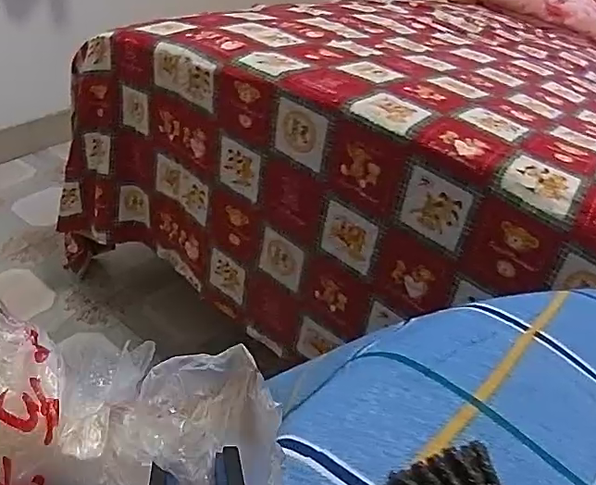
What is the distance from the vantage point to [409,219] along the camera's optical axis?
2.155 feet

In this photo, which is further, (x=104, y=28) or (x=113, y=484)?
(x=104, y=28)

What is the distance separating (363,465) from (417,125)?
482 millimetres

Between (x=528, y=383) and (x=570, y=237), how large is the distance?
1.021 ft

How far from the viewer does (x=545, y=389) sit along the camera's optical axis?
0.28 metres

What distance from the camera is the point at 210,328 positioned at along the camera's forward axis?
1.16 m

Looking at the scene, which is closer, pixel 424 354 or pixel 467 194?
pixel 424 354

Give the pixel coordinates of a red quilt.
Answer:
[426, 137]

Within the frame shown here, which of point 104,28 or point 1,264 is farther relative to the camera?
point 104,28

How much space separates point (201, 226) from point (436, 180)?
433 mm

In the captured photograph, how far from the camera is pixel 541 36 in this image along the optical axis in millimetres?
1569

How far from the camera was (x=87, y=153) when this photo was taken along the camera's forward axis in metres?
1.02

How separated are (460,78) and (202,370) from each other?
32.27 inches

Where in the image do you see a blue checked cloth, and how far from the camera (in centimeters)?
(518, 387), 27.3 centimeters

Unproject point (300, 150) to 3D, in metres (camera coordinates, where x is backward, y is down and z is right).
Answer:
(-0.728, -0.118, 0.005)

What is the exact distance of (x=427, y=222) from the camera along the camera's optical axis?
0.64 metres

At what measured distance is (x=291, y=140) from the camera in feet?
2.40

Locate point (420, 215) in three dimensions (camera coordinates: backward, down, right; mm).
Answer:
(-644, -33, 140)

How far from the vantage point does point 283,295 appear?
849mm
